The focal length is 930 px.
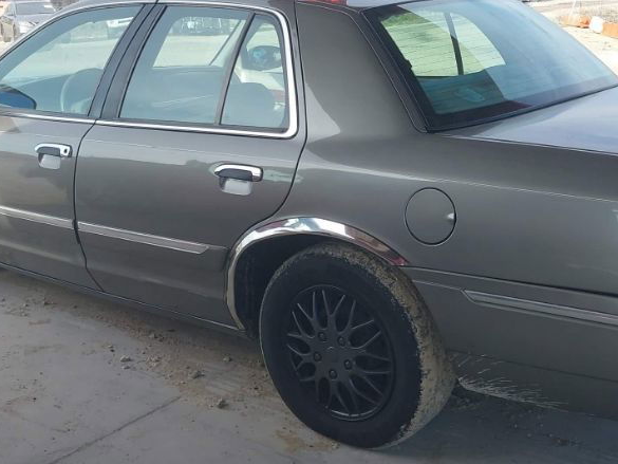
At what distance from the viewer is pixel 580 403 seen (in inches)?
107

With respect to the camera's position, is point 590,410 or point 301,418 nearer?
point 590,410

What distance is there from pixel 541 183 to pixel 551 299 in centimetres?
33

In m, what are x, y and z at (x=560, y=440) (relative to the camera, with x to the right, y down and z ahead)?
(0.90, 0.74, 3.31)

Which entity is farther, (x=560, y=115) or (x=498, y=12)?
(x=498, y=12)

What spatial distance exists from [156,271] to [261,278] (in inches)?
18.6

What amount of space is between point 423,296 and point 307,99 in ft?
2.65

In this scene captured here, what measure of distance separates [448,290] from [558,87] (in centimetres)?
109

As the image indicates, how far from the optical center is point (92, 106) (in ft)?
12.7

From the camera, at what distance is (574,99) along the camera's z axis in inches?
133

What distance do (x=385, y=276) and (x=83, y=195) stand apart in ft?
4.85

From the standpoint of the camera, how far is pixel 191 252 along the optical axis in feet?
11.5

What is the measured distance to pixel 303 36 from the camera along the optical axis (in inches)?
129

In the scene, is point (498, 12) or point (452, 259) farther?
point (498, 12)

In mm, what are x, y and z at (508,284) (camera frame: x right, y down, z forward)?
(581, 153, 2689)

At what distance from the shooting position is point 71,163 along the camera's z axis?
3.85m

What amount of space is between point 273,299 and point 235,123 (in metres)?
0.66

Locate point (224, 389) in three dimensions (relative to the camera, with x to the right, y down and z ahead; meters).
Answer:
(-0.34, 0.63, 3.80)

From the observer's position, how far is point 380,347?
306cm

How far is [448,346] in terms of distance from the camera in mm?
2899

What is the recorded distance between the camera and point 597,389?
2637 millimetres
